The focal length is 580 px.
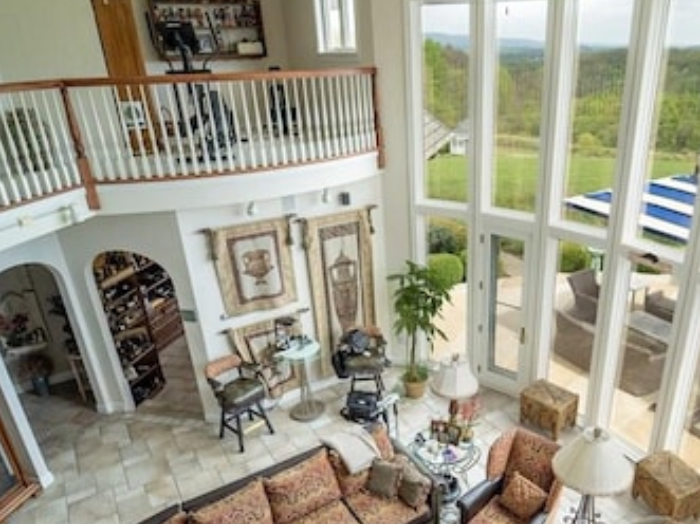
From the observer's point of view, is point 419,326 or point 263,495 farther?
point 419,326

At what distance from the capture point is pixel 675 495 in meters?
4.84

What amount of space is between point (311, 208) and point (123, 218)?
2001mm

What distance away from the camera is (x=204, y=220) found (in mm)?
6799

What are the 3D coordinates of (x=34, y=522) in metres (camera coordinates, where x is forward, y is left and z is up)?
(6.24, 3.01, -2.60)

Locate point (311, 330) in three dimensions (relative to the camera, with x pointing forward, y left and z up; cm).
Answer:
(769, 43, -91)

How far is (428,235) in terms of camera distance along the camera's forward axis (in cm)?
780

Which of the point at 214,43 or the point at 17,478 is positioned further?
the point at 214,43

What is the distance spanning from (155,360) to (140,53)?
4038 mm

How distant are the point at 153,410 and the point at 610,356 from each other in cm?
568

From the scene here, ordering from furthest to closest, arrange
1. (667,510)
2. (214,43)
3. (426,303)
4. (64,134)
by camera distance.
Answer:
(214,43)
(426,303)
(64,134)
(667,510)

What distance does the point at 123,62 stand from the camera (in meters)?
8.32

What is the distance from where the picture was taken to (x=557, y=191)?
6134 millimetres

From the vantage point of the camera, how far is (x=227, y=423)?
729 cm

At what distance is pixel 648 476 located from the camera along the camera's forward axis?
5.15 metres

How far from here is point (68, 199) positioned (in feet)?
19.8

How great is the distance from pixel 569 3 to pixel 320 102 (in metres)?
2.85

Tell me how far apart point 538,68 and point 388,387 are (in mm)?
4372

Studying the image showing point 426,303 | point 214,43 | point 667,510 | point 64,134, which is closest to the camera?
point 667,510

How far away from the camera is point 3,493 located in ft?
21.1

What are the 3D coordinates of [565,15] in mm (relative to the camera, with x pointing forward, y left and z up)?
(5556, -2118, 2384)

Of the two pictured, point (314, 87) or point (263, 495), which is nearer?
point (263, 495)

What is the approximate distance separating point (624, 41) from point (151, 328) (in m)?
6.92
